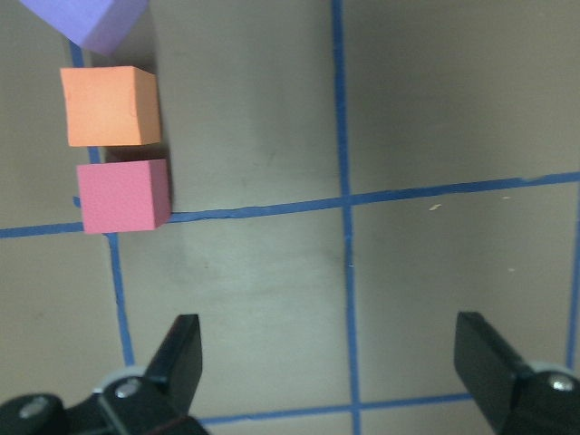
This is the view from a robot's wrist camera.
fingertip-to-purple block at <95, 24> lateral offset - left: 17 centimetres
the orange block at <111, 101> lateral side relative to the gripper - left
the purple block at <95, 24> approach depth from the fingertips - 20 centimetres
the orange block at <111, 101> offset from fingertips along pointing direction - 20 centimetres
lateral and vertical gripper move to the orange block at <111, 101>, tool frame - left: 17 centimetres and up: 9 centimetres
